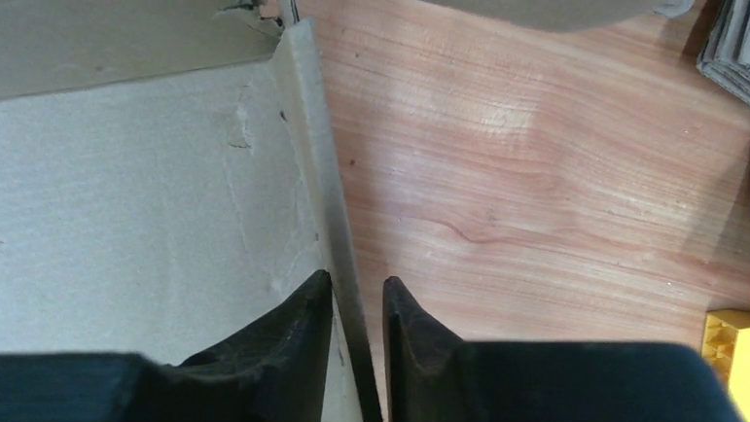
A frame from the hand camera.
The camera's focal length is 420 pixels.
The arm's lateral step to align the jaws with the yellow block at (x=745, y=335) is 16.2 centimetres right.
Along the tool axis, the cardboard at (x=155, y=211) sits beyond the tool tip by 1.5 centimetres.
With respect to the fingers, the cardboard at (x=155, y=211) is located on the left.
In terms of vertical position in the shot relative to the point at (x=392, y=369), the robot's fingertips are further up.
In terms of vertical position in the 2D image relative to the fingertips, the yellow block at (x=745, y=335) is further down.
